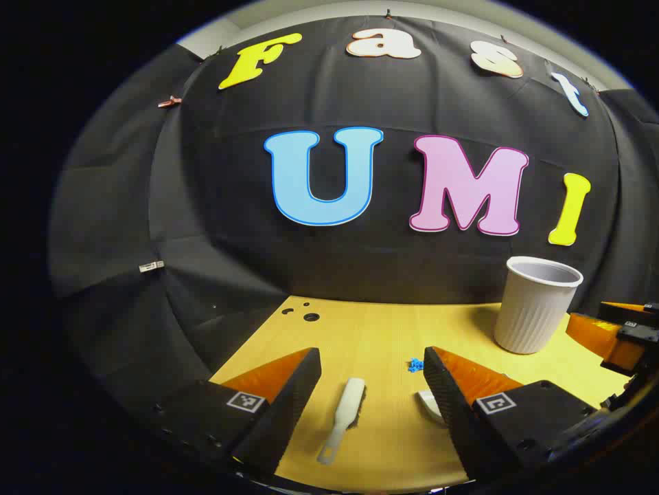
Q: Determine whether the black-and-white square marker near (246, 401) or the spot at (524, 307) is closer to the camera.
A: the black-and-white square marker near (246, 401)
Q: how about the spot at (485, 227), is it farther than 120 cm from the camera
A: no
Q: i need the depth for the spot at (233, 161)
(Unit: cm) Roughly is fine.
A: approx. 60 cm
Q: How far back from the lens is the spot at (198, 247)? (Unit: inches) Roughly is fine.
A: approx. 28 in
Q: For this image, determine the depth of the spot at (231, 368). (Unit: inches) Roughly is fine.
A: approx. 17 in
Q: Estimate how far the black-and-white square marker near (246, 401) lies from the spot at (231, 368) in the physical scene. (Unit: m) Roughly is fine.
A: approx. 0.49 m
